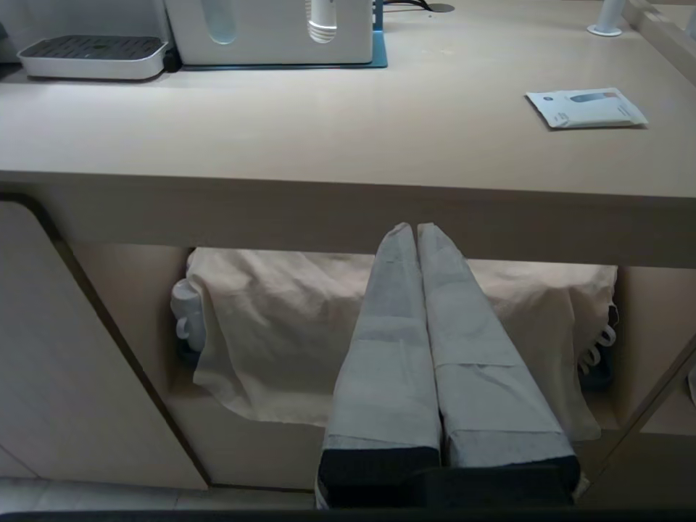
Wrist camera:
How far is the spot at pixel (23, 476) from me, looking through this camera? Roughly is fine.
118 cm

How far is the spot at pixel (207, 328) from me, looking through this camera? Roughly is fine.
83 cm

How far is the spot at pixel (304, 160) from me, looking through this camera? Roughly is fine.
51 cm

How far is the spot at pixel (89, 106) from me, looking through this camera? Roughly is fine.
62 cm

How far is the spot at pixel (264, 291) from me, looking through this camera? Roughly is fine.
82 cm

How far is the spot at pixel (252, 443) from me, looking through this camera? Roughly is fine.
94 cm

